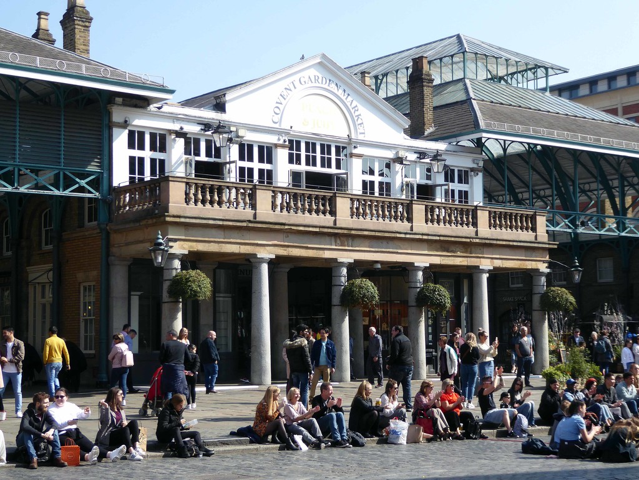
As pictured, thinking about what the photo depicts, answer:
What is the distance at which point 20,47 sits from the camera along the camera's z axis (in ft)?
86.8

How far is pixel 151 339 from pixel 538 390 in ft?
33.7

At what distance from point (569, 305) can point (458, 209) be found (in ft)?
14.6

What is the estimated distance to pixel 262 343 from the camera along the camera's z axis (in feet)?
85.7

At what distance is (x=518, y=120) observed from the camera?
3709 centimetres

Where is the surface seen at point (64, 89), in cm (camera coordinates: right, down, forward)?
(-649, -382, 2669)

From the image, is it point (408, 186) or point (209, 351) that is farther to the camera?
point (408, 186)

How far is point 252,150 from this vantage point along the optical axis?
30219 mm

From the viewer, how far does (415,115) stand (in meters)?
37.7

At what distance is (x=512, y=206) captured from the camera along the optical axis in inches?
1368

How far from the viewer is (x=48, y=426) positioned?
574 inches

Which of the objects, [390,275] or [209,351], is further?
[390,275]

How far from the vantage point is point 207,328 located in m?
29.2

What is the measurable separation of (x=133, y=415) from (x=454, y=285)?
702 inches

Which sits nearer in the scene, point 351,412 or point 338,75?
point 351,412

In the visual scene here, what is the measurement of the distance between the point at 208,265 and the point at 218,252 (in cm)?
295

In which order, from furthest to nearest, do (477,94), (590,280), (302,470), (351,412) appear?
(590,280), (477,94), (351,412), (302,470)

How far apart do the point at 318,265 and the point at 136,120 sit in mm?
6423

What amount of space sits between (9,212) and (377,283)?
38.2 feet

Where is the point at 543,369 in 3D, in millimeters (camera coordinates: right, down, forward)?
(6796, 3904, 31734)

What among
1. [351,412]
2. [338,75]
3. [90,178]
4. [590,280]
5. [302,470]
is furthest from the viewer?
[590,280]

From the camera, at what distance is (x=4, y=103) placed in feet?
87.4

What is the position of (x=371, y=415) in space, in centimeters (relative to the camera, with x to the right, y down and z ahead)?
(88, 294, 1761)
